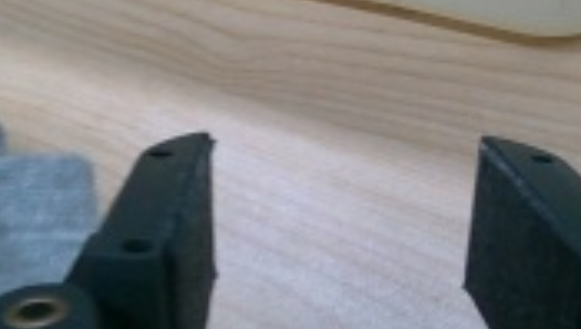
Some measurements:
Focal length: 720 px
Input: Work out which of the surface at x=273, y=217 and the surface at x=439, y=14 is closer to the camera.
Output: The surface at x=273, y=217.
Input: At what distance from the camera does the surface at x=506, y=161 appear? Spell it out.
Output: Nine centimetres.
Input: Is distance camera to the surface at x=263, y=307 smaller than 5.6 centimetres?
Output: No.
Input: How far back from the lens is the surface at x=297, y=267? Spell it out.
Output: Fourteen centimetres.
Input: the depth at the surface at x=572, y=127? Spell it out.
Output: Sixteen centimetres.
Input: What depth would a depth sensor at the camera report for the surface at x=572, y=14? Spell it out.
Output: Sixteen centimetres.
